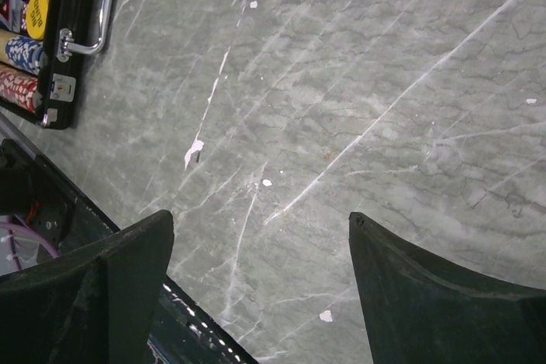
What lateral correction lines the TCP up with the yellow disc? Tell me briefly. Maybe 26.1 cm to the left.
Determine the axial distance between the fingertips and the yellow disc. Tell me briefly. That'd be 28.4 cm.
